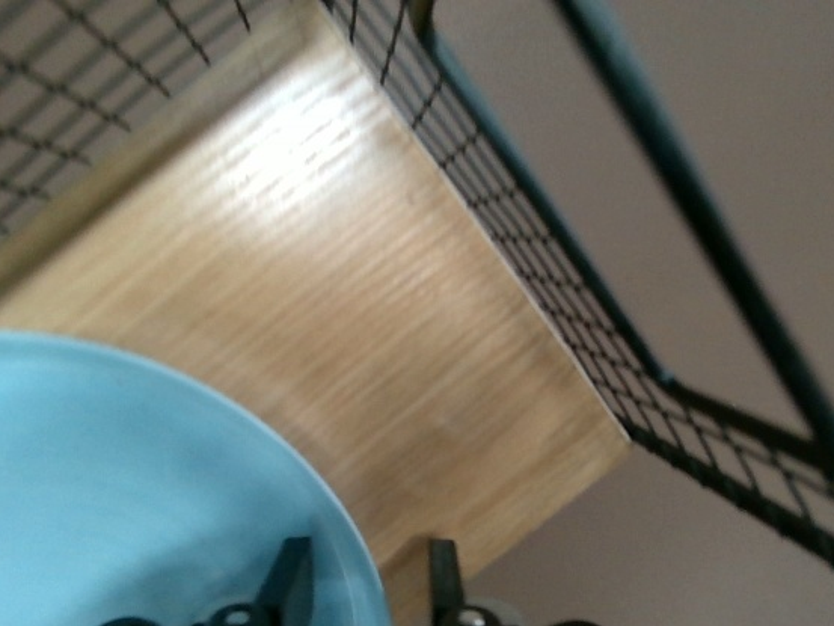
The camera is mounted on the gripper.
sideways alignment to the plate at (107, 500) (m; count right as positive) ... -0.07
